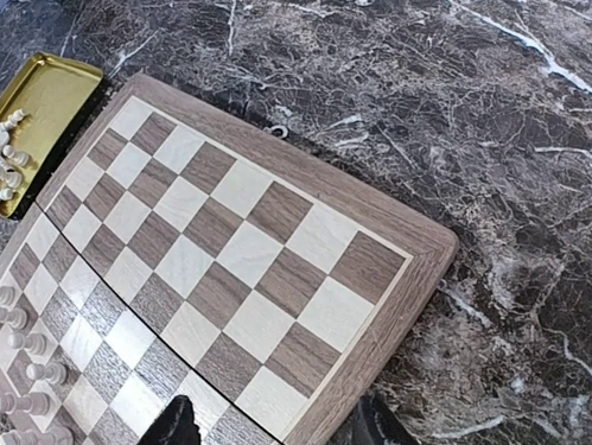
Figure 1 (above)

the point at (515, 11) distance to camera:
28.0cm
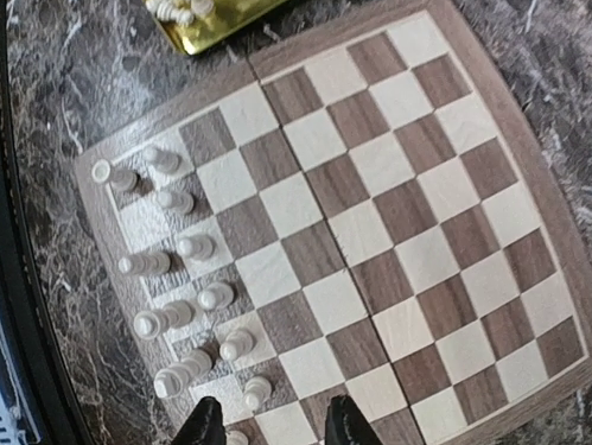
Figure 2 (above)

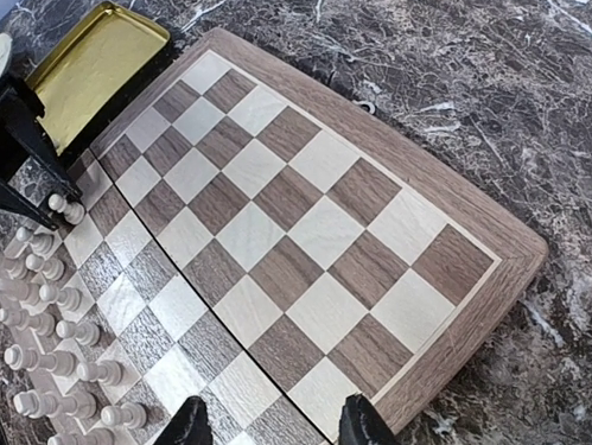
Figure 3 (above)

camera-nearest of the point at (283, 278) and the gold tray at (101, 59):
the point at (283, 278)
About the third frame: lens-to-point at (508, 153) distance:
22.7cm
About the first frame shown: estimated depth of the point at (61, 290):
25.6cm
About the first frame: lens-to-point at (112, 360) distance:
22.9cm
